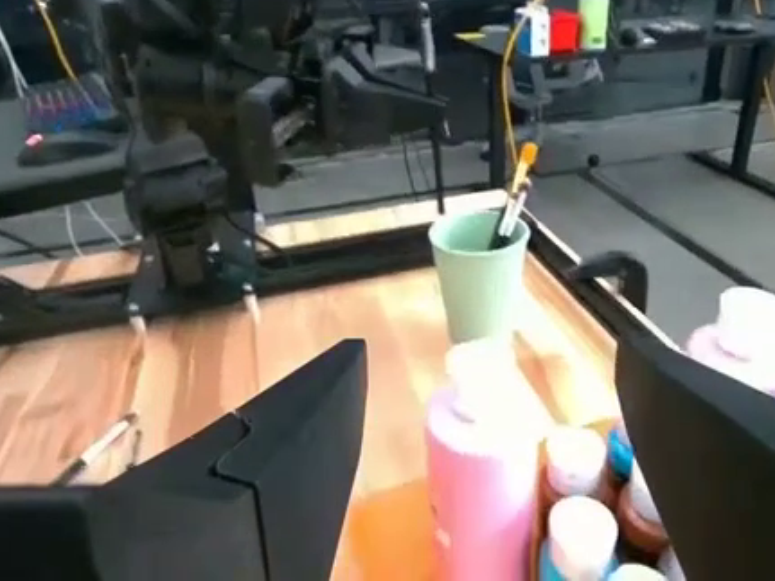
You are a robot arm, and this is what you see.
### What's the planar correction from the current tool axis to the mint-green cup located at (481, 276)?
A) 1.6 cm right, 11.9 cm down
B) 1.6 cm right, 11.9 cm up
A) 1.6 cm right, 11.9 cm down

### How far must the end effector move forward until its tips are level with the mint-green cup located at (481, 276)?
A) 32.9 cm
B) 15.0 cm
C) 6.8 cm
A) 32.9 cm

